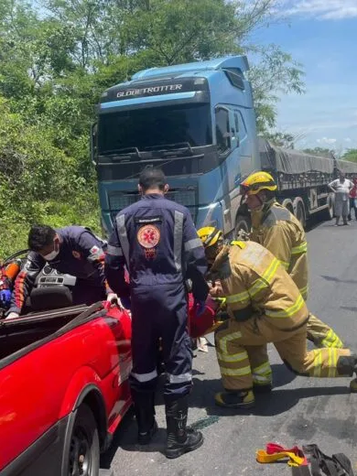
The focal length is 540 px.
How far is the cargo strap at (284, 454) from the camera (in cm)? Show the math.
Endpoints: (256, 453), (306, 457)
Physical size ≈ 29.3 cm
Size in the image = √((306 − 256)² + (457 − 453)²) = 50 px
Depth = focal length × physical size / size in the image = 540 × 29.3 / 50 = 316.4 cm
